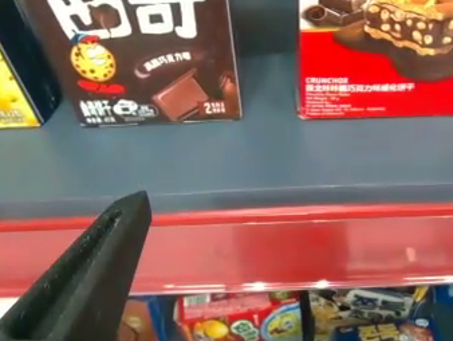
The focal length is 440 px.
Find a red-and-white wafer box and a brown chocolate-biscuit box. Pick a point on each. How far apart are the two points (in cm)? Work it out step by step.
Red-and-white wafer box: pixel (406, 50), depth: about 21.3 cm
Brown chocolate-biscuit box: pixel (140, 50), depth: about 21.8 cm
Gap in the image plane: about 13.2 cm
Depth gap = 21.8 - 21.3 = 0.5 cm
Distance = sqrt(gap in the image plane^2 + depth gap^2) = sqrt(13.2^2 + 0.5^2) = 13.2 cm
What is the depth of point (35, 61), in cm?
24.6
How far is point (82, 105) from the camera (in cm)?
24.3
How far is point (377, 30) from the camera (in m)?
0.205
